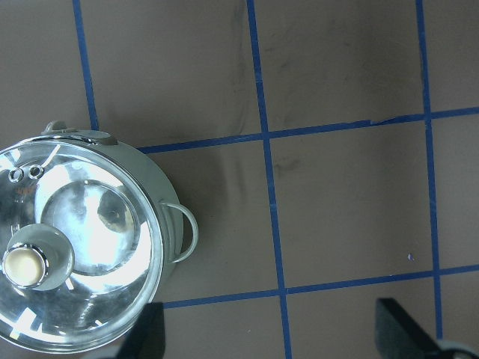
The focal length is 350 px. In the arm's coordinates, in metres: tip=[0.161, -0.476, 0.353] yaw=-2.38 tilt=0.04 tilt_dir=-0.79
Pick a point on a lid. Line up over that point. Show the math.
Lid: pixel (82, 250)
Spot straight below the gripper: (250, 205)
Gap right in the image ≈ -0.206 m
Gap up in the image ≈ -0.040 m
Image right, in the arm's axes = (cos(yaw), sin(yaw)) = (cos(-2.38), sin(-2.38)) = (-0.724, -0.690)
Image up, in the arm's axes = (-sin(yaw), cos(yaw)) = (0.690, -0.724)
Move = gap right × image right + gap up × image up = -0.206 × (-0.724, -0.690) + (-0.040) × (0.690, -0.724) = (0.122, 0.171) m
Target = tip + move = (0.161, -0.476) + (0.122, 0.171) = (0.283, -0.305) m
Length of the move = √(0.122² + 0.171²) = 0.210 m
Lined up to begin with (within 0.02 m)? 0.210 ≥ 0.02, so no
